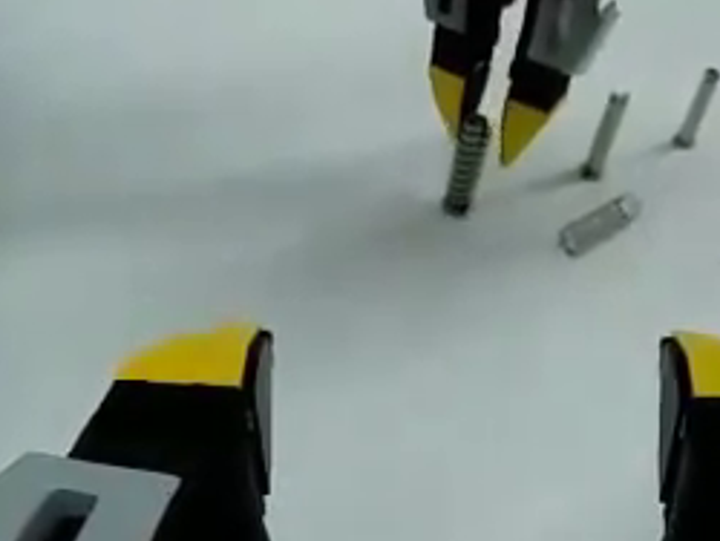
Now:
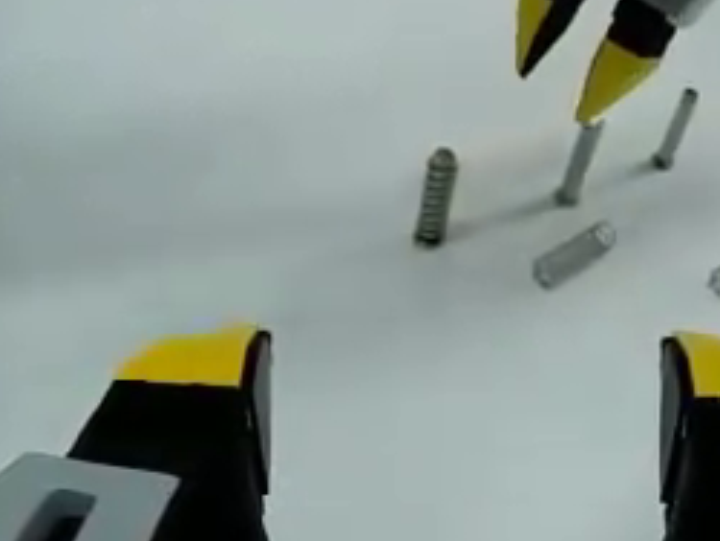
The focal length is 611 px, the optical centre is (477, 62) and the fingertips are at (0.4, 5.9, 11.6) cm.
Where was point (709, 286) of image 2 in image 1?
out of view
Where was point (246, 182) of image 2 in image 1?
[266, 154]
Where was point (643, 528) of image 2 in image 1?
[644, 518]
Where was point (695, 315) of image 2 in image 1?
[702, 305]
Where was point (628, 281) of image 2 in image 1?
[647, 256]
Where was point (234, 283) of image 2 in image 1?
[250, 254]
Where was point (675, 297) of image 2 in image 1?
[695, 272]
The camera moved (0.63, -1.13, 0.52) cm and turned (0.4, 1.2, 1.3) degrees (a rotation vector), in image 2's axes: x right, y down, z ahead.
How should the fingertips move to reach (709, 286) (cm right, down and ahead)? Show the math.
In image 1: out of view, so can't triangulate
Estimated depth ≈ 30.4 cm
Right of the camera ≈ 12.9 cm
Down from the camera ≈ 12.4 cm
From the fingertips = (right, down, depth) − fingertips = (12.9, 12.4, 30.4) − (0.4, 5.9, 11.6) = (12.5, 6.5, 18.8) cm
Would closing now pinch that exact spot? no
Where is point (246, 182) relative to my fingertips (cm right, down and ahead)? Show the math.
In image 1: (266, 154)
Lens distortion: too large to triangulate
Estimated depth ≈ 31.7 cm
Right of the camera ≈ -12.8 cm
Down from the camera ≈ 6.7 cm
From the fingertips = (right, down, depth) − fingertips = (-12.8, 6.7, 31.7) − (0.4, 5.9, 11.6) = (-13.2, 0.8, 20.1) cm
Would closing now pinch that exact spot? no
